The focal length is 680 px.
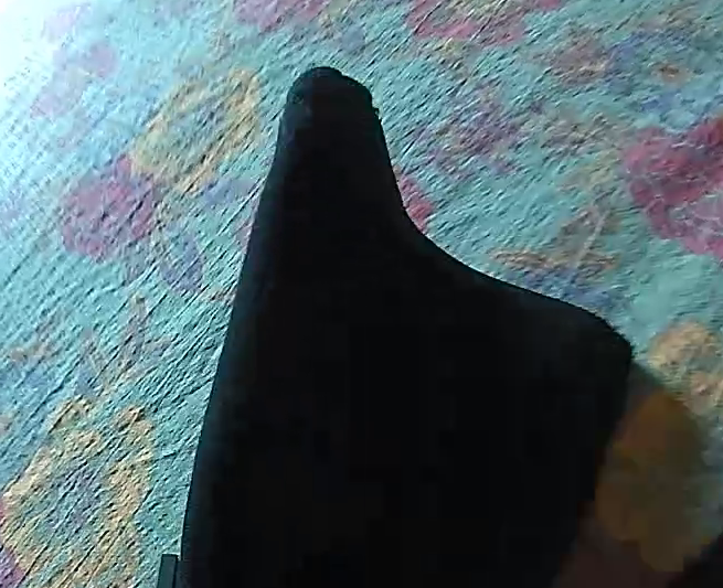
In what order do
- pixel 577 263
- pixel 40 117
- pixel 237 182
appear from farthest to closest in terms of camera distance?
pixel 40 117 → pixel 237 182 → pixel 577 263

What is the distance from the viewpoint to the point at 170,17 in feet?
1.331

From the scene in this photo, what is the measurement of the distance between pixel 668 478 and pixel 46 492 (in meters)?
0.210

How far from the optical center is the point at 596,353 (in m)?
0.180

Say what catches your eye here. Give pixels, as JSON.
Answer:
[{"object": "raised pant leg", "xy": [362, 395]}]

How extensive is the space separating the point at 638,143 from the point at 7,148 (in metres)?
0.368

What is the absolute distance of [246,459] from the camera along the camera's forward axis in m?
0.109

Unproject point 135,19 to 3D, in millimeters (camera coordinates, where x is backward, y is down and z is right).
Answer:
(-427, -196, -145)

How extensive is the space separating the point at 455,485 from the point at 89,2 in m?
0.492

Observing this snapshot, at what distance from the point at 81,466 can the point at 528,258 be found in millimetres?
172

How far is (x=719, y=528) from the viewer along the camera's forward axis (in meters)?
0.150

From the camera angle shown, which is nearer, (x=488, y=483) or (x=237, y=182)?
(x=488, y=483)

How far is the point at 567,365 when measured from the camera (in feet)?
0.575

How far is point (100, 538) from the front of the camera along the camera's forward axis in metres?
0.206

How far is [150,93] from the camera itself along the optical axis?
0.355 metres

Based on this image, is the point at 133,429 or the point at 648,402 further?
the point at 133,429

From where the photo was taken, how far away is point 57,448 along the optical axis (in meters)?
0.235

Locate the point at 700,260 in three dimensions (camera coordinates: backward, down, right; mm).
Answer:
(-194, -14, 107)
